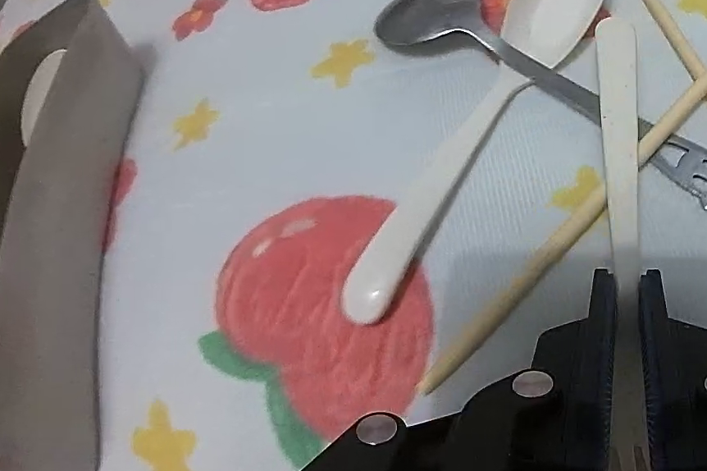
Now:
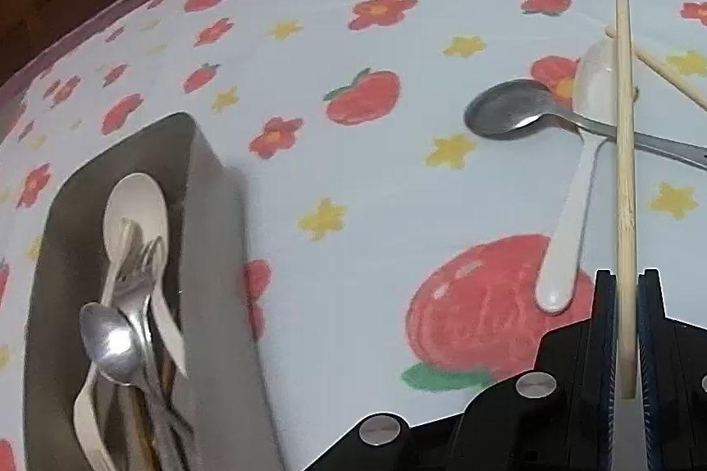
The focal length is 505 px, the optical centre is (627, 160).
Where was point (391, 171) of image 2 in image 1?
[275, 77]
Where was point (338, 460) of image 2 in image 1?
on the gripper
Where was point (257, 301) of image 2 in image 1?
[116, 208]
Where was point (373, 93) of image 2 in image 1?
out of view
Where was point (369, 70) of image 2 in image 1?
out of view
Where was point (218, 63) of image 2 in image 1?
out of view
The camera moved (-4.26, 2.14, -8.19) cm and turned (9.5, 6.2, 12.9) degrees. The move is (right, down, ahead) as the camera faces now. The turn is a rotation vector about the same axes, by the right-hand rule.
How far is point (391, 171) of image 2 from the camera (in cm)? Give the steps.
Match in image 1: (275, 77)
Lens distortion: too large to triangulate
Depth by eye ≈ 23.1 cm
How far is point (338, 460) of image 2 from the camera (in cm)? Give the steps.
Match in image 1: it moves with the camera, so can't triangulate
Depth by eye ≈ 5.7 cm
